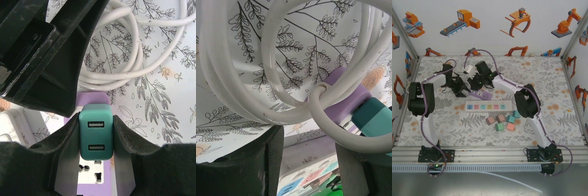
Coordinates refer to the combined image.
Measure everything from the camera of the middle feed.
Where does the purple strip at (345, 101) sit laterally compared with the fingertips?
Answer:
1.1 in to the right
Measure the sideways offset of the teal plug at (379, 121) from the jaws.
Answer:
2.1 in to the right
